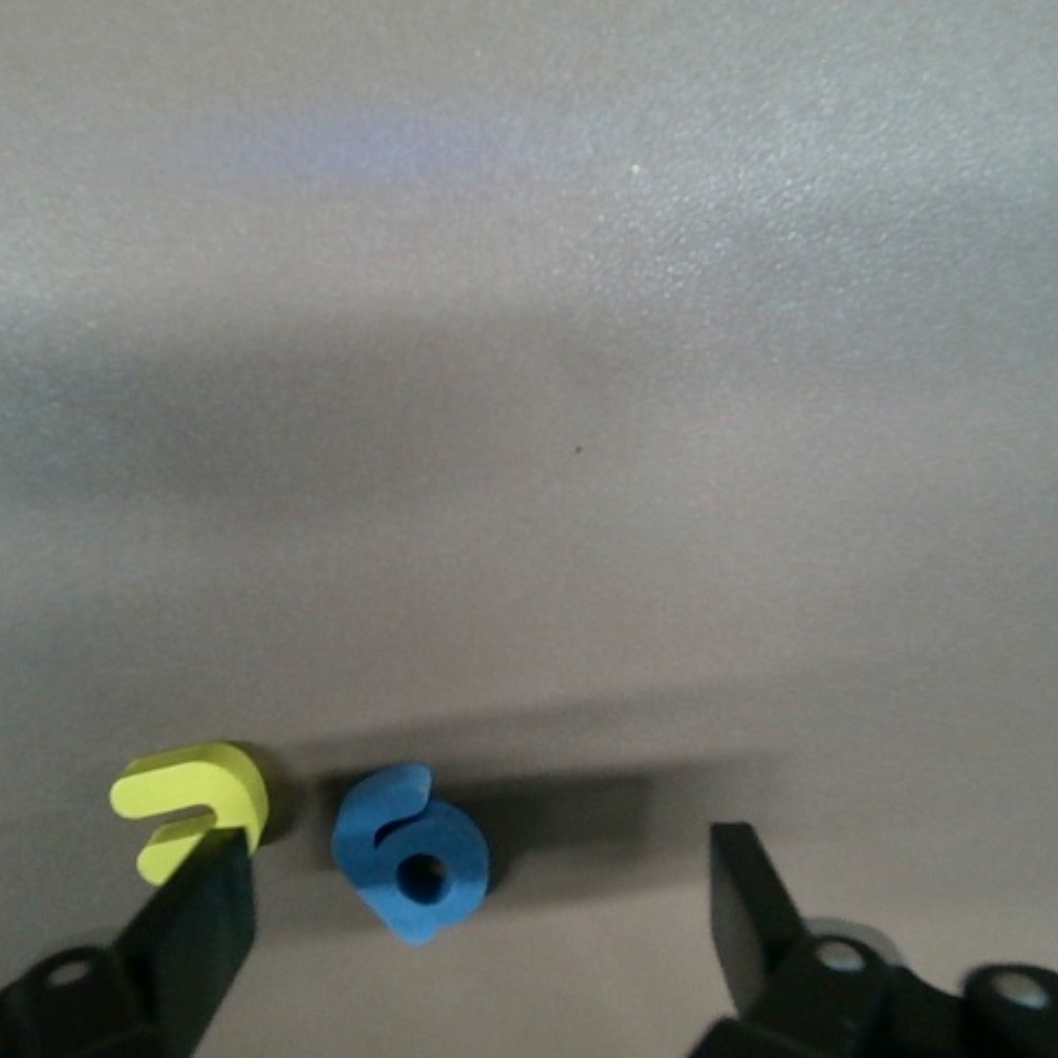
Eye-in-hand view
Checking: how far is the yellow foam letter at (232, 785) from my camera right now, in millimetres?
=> ~153 mm
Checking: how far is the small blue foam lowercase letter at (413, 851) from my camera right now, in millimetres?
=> ~159 mm
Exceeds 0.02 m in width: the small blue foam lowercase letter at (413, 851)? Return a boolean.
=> true
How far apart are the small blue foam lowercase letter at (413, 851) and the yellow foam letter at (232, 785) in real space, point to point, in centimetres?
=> ~3.5 cm
